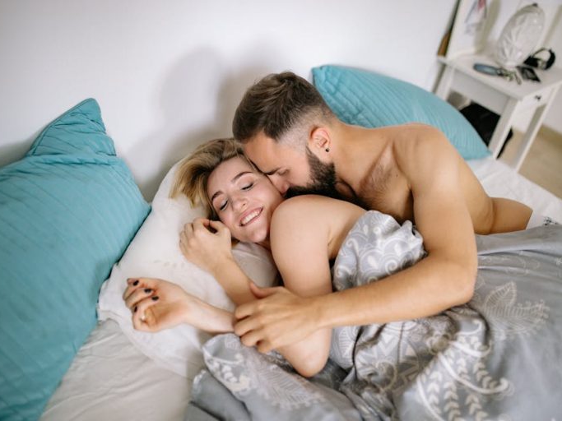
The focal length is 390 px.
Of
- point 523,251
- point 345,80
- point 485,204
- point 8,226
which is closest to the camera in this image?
point 8,226

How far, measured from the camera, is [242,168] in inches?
44.7

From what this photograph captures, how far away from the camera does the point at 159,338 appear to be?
89 cm

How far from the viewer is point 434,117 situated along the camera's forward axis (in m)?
1.53

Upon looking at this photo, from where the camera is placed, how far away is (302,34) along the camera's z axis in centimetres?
140

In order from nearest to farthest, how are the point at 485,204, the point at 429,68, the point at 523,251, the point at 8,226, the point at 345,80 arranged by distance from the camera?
the point at 8,226 → the point at 523,251 → the point at 485,204 → the point at 345,80 → the point at 429,68

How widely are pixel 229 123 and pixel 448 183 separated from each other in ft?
2.70

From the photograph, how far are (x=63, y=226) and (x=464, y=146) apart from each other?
57.6 inches

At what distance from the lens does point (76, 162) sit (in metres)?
0.92

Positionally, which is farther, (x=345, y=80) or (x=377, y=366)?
(x=345, y=80)

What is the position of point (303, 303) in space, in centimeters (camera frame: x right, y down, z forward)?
(5, 20, 82)

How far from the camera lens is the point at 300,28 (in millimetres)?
1379

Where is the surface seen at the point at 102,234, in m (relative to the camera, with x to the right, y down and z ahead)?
(-0.41, 0.06, 0.89)

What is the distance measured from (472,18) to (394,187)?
145cm

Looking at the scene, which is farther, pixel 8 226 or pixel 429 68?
pixel 429 68

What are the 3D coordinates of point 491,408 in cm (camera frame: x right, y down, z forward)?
(39, 37, 71)

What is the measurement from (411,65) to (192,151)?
126cm

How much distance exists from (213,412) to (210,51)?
3.30 feet

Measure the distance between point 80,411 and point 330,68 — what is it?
4.36ft

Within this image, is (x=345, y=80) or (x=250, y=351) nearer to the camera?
(x=250, y=351)

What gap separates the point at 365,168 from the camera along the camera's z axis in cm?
109

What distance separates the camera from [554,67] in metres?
2.13

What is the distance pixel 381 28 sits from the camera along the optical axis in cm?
164
